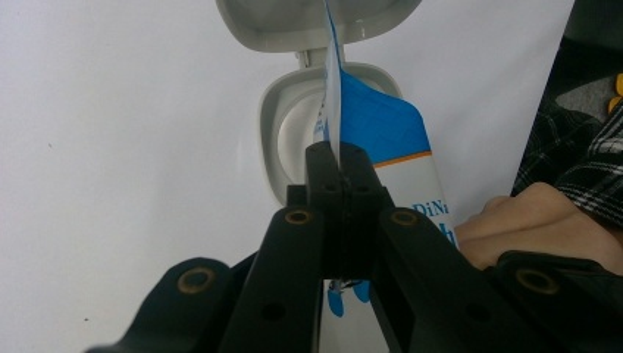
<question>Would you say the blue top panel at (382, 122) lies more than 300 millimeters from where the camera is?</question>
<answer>Nope</answer>
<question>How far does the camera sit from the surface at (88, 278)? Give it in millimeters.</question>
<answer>About 257 millimeters</answer>
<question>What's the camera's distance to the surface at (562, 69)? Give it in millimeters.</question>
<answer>About 409 millimeters</answer>
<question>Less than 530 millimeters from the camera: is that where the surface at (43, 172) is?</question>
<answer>Yep</answer>
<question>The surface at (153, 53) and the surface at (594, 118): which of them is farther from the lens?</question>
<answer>The surface at (594, 118)</answer>
